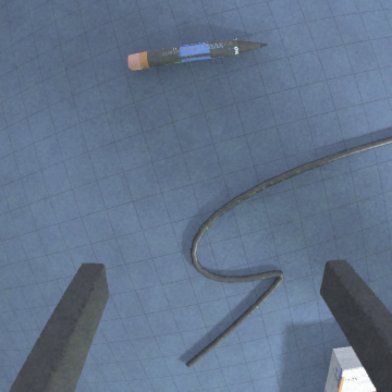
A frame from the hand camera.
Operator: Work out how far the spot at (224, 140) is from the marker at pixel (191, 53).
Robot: 6.0 centimetres
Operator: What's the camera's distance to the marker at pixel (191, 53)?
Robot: 18.7 centimetres
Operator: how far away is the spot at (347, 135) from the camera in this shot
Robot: 19.5 centimetres
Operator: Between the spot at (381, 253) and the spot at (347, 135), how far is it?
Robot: 9.0 centimetres
